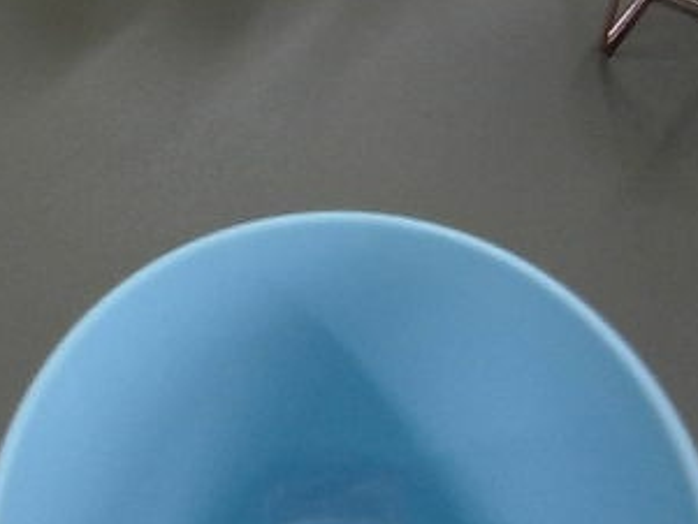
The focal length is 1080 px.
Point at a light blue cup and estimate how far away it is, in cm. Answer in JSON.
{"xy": [344, 434], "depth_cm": 16.9}
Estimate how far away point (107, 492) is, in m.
0.15
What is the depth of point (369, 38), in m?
0.43
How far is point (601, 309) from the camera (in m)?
0.35
